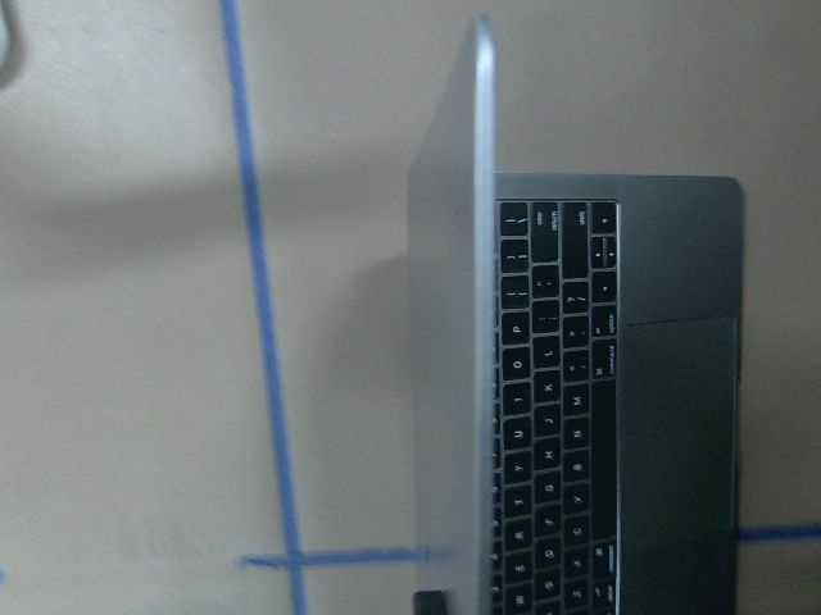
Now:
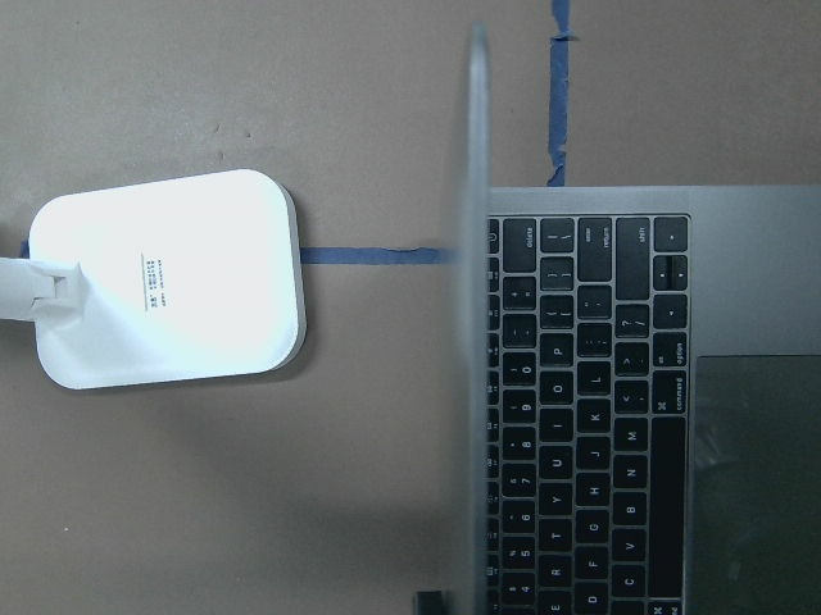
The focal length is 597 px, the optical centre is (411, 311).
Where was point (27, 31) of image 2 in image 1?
out of view
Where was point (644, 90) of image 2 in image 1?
out of view
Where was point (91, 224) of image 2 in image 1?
out of view
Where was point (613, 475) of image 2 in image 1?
moved
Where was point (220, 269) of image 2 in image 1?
out of view
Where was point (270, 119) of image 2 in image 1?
out of view
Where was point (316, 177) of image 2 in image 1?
out of view
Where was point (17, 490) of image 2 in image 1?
out of view
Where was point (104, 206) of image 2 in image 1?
out of view
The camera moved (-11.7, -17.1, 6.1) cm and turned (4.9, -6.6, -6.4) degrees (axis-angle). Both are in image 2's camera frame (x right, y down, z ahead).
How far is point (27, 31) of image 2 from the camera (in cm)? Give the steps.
In image 1: out of view, so can't triangulate
Estimated depth ~ 39.6 cm
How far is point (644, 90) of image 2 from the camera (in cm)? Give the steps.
In image 1: out of view, so can't triangulate
Estimated depth ~ 32.7 cm
